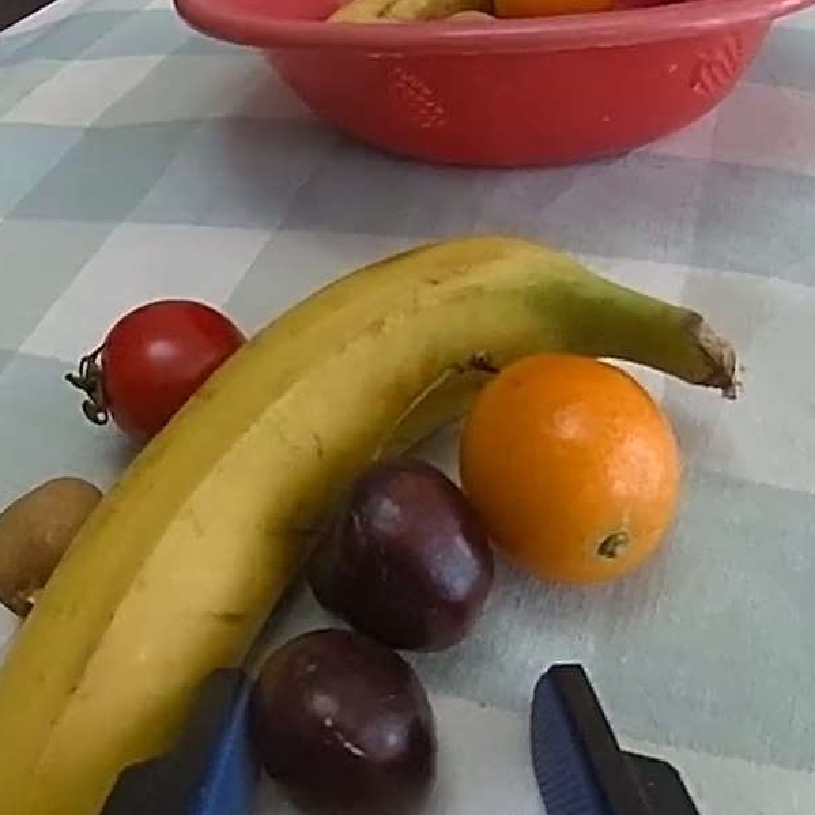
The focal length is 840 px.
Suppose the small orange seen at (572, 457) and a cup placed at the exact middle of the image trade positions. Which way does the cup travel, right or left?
right
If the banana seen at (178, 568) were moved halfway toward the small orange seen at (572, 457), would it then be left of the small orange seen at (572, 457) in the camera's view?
yes
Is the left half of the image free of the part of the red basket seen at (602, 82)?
yes
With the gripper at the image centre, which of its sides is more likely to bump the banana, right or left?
left
